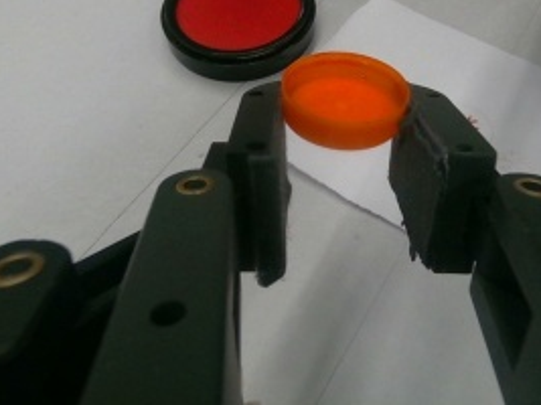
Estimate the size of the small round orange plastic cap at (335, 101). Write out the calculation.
Real span ≈ 2.4 cm
Endpoints: (284, 101), (408, 101)
Apparent span = 408 − 284 = 124 px
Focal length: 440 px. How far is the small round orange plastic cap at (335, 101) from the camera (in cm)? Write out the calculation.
Distance = focal length × real span ÷ apparent span = 440 × 2.4 ÷ 124 = 8.5 cm
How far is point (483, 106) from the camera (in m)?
0.19
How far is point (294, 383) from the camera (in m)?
0.13
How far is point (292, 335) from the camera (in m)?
0.14
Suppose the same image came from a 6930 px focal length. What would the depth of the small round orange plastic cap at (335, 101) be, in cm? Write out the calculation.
Distance = focal length × real span ÷ apparent span = 6930 × 2.4 ÷ 124 = 134.1 cm
